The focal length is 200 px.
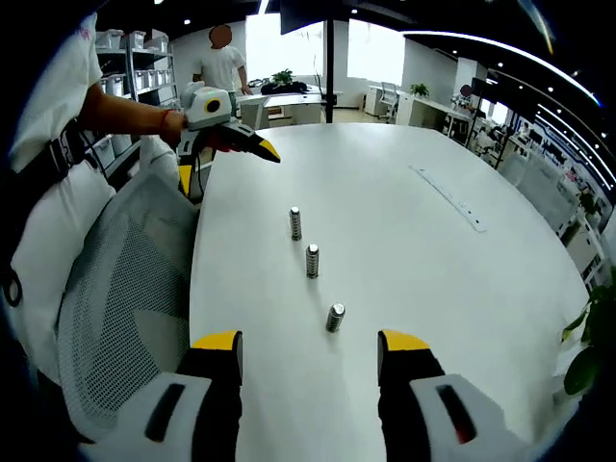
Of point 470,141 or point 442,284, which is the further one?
point 470,141

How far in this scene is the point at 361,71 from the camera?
3.536m

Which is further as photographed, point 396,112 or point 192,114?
point 396,112

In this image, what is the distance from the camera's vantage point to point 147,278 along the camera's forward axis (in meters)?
0.226

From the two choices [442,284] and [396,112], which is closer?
[442,284]

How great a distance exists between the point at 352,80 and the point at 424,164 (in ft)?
15.747

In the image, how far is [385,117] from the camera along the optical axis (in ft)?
12.524

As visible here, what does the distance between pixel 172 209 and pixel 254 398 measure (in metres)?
0.349

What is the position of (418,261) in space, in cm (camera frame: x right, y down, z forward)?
(17.3, 3.6, 29.6)

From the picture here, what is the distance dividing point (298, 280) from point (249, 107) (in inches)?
103.24

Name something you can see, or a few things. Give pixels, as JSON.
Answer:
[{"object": "mesh chair", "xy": [126, 290]}]

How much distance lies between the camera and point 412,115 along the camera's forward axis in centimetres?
289.3

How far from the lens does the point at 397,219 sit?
1.191 ft

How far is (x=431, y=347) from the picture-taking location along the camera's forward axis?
200 millimetres

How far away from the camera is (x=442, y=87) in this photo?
372.4 cm

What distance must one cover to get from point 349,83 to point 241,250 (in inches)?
204.95

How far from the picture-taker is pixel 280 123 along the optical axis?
116.06 inches

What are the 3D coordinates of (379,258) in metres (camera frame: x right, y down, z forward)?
(0.106, 0.030, 0.302)
